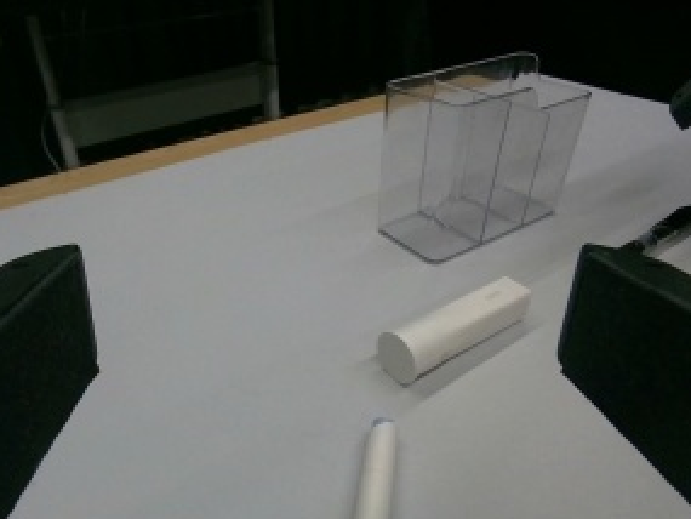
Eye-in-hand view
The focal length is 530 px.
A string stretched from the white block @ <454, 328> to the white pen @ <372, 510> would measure ten centimetres.
